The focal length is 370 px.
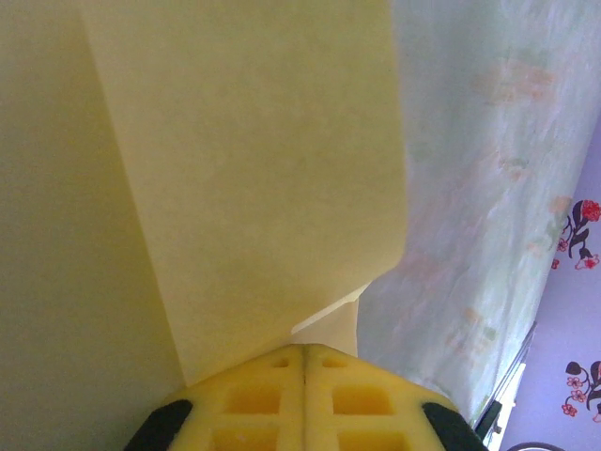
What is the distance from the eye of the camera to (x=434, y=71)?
10.9 centimetres

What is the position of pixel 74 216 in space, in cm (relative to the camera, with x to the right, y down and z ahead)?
(-2.9, -0.1, 4.8)

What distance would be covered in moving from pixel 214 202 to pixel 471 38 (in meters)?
0.11

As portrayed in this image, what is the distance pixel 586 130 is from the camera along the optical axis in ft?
1.34

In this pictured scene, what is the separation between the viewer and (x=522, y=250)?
0.31 meters

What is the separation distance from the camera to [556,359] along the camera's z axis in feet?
1.93

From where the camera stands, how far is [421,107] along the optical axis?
0.11 metres

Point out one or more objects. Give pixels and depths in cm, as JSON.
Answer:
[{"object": "paper", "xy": [254, 169], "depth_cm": 6.6}]

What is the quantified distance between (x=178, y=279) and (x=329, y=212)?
37 mm

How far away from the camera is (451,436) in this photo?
2.17 inches

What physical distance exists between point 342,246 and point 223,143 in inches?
1.69

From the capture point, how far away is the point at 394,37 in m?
0.09

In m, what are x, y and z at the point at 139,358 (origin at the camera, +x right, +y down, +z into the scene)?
(-0.027, 0.022, 0.060)

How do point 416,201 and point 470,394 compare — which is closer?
point 416,201

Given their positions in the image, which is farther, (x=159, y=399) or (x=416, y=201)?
(x=416, y=201)

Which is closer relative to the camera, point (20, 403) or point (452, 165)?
point (20, 403)

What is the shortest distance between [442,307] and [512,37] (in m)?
0.12

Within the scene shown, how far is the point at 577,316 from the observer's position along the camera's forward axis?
0.56 m
